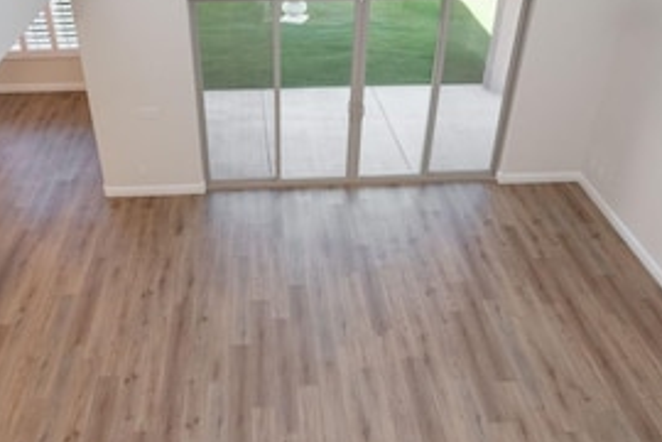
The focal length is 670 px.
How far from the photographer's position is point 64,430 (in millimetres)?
4200

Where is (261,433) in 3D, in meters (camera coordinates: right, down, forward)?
(-0.47, 1.40, 4.26)

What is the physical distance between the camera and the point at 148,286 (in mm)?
5534

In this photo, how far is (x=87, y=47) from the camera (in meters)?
5.95

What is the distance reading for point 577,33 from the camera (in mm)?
6386

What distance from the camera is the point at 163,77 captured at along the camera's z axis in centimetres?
613

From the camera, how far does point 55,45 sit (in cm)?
905

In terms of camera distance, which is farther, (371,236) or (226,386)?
(371,236)

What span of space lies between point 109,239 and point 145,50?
1.72 metres

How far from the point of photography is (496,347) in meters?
5.04

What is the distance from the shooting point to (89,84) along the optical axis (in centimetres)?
616

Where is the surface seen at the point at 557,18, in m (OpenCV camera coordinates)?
(1.96, -1.74, 6.29)

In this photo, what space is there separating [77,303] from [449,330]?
299 centimetres

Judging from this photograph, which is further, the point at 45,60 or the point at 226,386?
the point at 45,60

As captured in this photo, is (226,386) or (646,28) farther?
(646,28)

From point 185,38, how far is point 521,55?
3046mm

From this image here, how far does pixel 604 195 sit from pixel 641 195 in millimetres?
651

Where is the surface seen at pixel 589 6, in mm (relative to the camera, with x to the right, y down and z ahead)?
(2219, -1822, 6252)

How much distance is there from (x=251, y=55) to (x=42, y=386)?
12.5 feet

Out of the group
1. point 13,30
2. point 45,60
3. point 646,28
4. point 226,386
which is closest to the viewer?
point 13,30

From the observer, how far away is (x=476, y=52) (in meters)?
7.31

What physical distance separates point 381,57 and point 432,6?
5.19ft

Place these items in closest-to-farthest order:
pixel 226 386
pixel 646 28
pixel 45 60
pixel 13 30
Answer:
pixel 13 30
pixel 226 386
pixel 646 28
pixel 45 60
